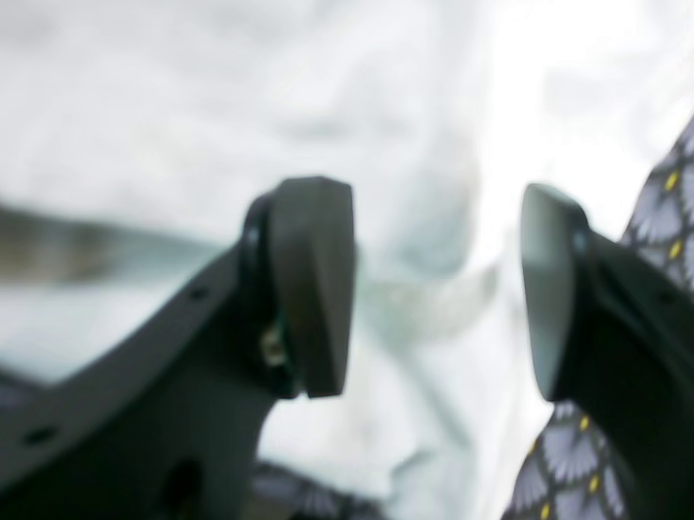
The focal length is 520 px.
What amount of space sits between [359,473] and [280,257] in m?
0.112

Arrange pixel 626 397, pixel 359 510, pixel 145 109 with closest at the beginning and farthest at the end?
pixel 626 397
pixel 145 109
pixel 359 510

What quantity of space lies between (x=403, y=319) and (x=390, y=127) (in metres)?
0.059

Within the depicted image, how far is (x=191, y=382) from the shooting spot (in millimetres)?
77

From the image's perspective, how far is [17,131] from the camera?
0.139 meters

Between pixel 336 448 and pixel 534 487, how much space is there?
0.085m

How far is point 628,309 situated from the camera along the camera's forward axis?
0.073m

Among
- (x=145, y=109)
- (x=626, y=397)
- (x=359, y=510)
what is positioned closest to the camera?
(x=626, y=397)

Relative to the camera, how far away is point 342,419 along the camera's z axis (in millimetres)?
167

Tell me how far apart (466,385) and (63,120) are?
136mm

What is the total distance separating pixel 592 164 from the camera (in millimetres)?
176

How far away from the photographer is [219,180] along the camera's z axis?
0.151 m

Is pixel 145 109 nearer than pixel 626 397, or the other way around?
pixel 626 397

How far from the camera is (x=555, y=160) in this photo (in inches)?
6.79

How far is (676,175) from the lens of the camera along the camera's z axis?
0.188 metres

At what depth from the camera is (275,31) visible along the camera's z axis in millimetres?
148

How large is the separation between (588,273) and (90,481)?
0.072 meters

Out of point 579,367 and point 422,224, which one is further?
point 422,224

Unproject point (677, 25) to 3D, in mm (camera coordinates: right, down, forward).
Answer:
(122, -87, 174)

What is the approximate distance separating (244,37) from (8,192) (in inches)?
2.74

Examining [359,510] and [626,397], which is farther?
[359,510]

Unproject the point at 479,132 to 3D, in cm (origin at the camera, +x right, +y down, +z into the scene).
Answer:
(4.2, -4.0, 16.0)

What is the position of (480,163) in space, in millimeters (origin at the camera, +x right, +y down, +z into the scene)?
(43, -30, 160)
